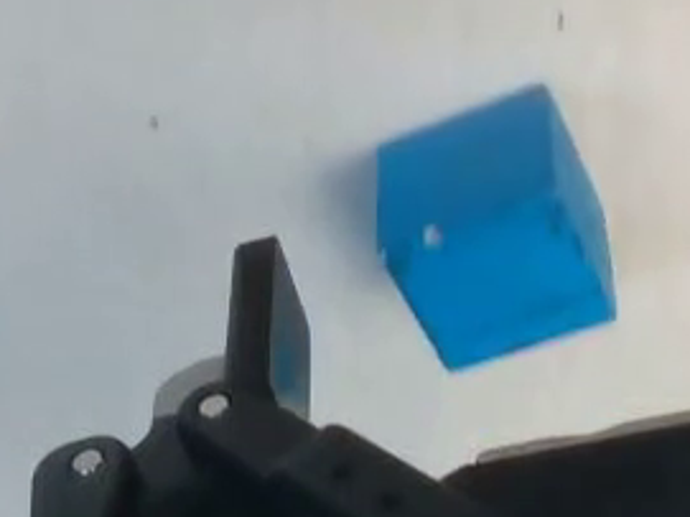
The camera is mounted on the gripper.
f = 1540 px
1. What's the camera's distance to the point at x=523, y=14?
41.3 cm
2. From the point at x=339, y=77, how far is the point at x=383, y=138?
2.3 cm
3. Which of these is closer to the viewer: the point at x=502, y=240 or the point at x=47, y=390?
the point at x=502, y=240
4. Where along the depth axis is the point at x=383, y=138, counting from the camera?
43.9 cm
